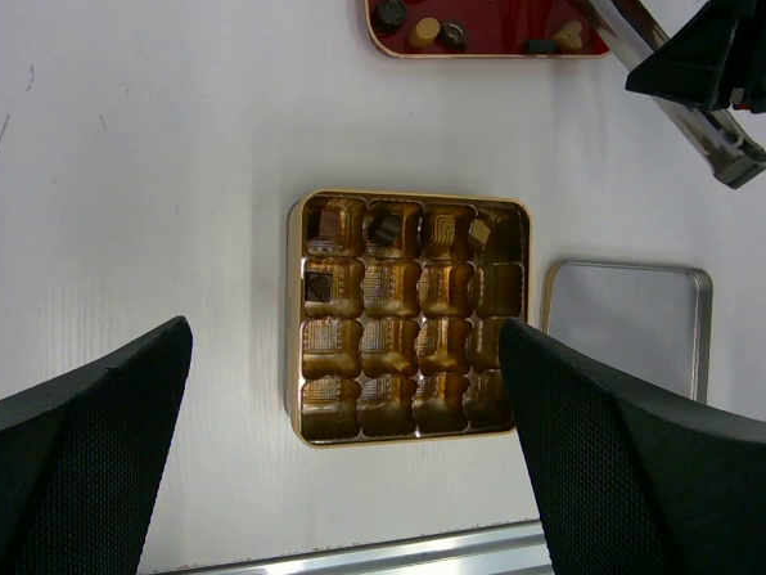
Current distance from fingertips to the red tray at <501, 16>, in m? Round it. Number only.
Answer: 0.39
